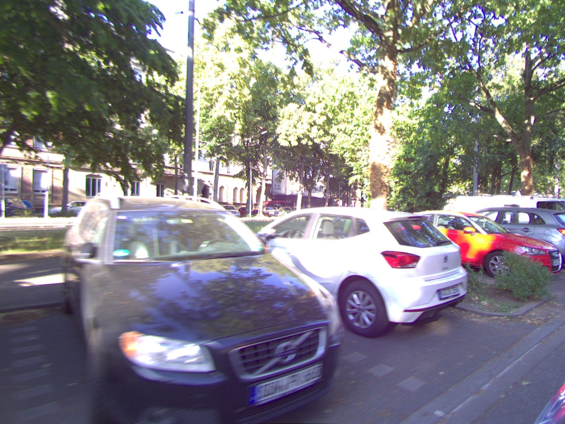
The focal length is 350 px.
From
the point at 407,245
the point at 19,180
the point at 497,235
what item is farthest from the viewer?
the point at 19,180

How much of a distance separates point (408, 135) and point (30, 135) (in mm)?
25088

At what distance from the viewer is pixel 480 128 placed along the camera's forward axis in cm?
1864

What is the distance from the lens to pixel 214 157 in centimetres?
2914

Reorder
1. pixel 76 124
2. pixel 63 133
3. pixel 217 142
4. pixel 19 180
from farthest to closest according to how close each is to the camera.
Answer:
pixel 19 180 > pixel 217 142 > pixel 63 133 > pixel 76 124

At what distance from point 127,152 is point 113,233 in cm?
872

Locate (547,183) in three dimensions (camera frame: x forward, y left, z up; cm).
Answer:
(4215, -3273, 340)

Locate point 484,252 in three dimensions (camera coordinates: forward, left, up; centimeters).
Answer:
(772, -453, -86)

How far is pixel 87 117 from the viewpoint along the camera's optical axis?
35.9 feet

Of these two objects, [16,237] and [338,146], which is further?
[338,146]

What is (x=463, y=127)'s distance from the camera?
1828cm

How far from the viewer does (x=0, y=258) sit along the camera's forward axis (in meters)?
7.35

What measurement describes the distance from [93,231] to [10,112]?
23.6 feet

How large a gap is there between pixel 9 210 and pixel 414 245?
81.2ft

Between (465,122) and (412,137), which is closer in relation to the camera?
(465,122)

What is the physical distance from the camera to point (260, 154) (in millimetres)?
38588

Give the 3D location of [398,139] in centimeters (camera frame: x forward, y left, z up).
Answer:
(2831, -953, 568)

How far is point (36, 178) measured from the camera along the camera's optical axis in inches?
1247

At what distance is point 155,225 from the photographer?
331 cm

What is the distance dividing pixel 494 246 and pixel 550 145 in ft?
68.0

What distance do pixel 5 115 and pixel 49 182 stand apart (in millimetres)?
27335

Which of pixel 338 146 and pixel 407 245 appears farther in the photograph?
pixel 338 146

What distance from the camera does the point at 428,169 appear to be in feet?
75.2
